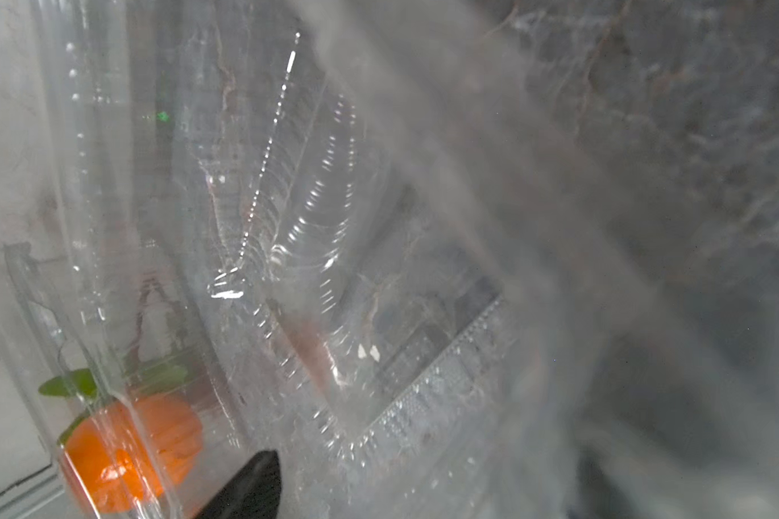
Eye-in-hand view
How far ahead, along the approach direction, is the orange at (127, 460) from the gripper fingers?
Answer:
~2.5 in
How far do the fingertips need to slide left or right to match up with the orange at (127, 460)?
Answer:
5.9 in to the left
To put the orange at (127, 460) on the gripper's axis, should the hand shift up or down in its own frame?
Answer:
down
